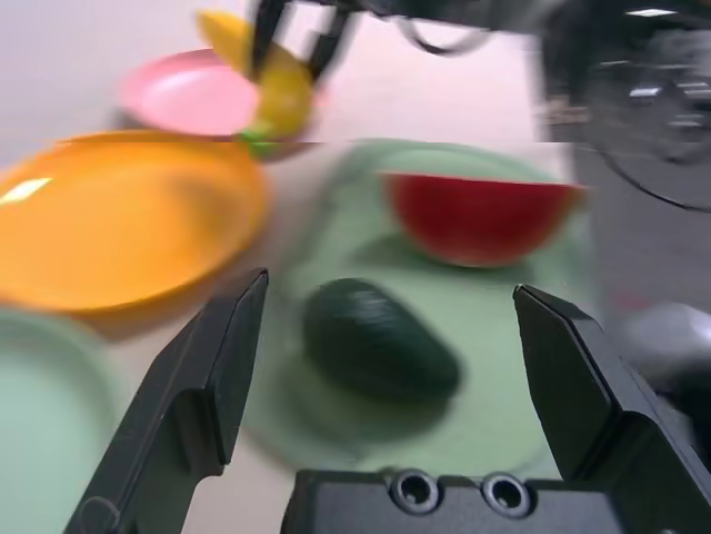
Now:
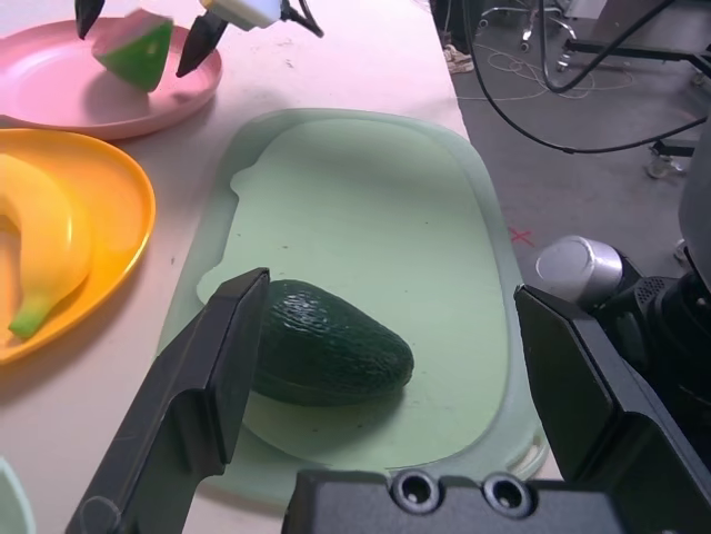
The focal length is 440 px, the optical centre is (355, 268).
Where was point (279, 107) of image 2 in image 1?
[377, 136]
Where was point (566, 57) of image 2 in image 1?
[695, 116]
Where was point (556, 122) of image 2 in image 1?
[676, 184]
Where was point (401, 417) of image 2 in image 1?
[443, 427]
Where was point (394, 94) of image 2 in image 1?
[492, 134]
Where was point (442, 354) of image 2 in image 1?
[495, 378]
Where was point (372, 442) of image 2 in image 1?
[411, 443]
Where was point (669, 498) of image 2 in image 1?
on the gripper
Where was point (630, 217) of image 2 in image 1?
out of view
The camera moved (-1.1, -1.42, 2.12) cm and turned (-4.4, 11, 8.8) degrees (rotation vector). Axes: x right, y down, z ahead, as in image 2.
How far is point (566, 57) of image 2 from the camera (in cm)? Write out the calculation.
Same point in image 1: (695, 116)
Lens distortion: small
Corrected for the turn = (695, 116) rotated by (4.4, -11, -8.8) degrees = (558, 56)
Shift in x = 558 − 566 = -8 px, too small to triangulate
Estimated depth ≈ 256.0 cm
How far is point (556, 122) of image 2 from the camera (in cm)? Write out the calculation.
Same point in image 1: (676, 184)
Lens distortion: small
Corrected for the turn = (676, 184) rotated by (4.4, -11, -8.8) degrees = (549, 121)
Shift in x = 549 − 556 = -7 px, too small to triangulate
Estimated depth ≈ 209.5 cm
